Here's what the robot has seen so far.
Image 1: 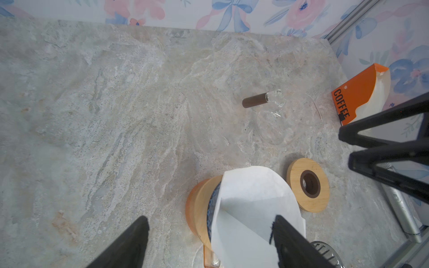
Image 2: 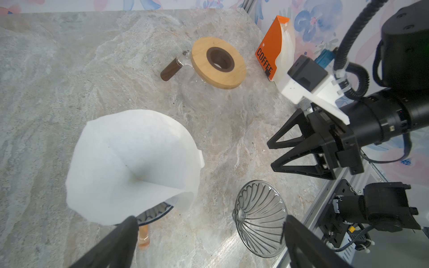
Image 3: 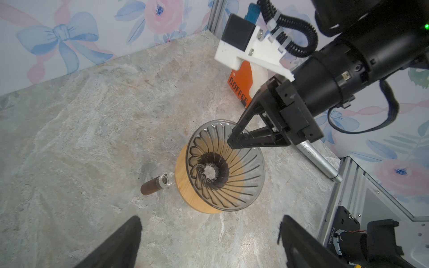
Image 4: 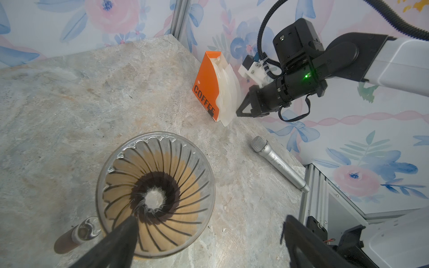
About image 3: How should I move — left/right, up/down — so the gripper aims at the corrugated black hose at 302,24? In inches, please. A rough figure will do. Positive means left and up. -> -4, 5
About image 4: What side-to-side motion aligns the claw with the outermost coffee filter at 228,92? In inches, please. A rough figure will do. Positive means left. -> -2
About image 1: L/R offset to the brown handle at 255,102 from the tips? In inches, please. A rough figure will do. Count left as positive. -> -4
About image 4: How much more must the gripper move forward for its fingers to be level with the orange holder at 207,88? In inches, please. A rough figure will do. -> 15
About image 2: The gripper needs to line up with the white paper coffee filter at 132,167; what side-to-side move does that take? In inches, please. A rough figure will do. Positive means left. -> 4
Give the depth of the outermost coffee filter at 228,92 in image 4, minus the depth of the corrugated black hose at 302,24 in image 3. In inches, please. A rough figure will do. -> 10
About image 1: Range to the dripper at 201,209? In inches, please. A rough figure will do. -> 8
